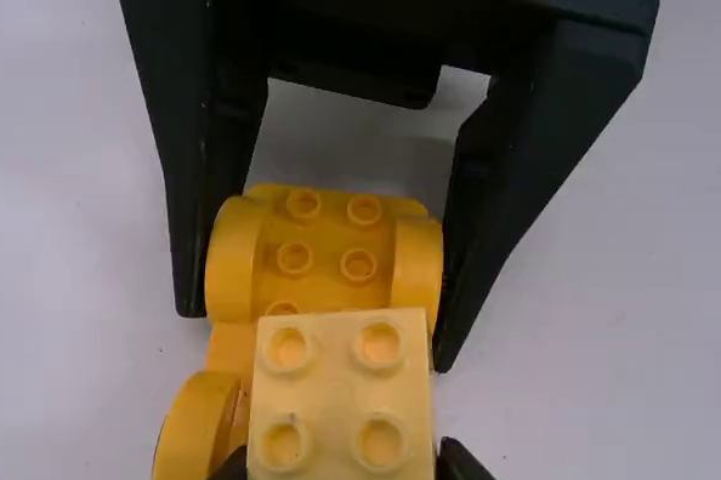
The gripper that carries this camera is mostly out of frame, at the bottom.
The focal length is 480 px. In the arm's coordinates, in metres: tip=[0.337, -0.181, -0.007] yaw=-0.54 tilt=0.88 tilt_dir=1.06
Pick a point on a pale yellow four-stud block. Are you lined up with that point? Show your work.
Pale yellow four-stud block: pixel (340, 393)
Spot straight below the gripper: (347, 467)
Offset right in the image ≈ -0.001 m
Offset up in the image ≈ 0.011 m
Image right, in the arm's axes = (cos(yaw), sin(yaw)) = (cos(-0.54), sin(-0.54)) = (0.858, -0.514)
Image up, in the arm's axes = (-sin(yaw), cos(yaw)) = (0.514, 0.858)
Move = offset right · image right + offset up · image up = -0.001 · (0.858, -0.514) + 0.011 · (0.514, 0.858) = (0.005, 0.010) m
New position = tip + move = (0.337, -0.181) + (0.005, 0.010) = (0.342, -0.171) m
Distance to move = √(0.005² + 0.010²) = 0.011 m
Lined up (within 0.02 m)? 0.011 < 0.02, so yes
